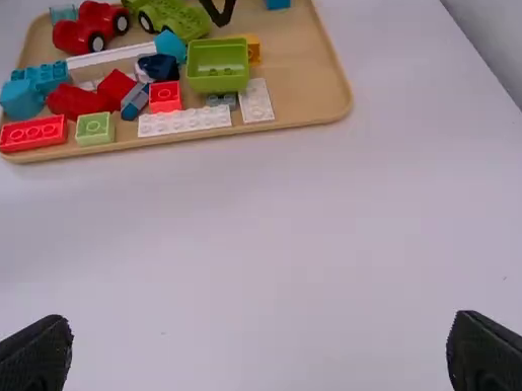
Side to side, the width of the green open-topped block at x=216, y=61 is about 0.07 meters.
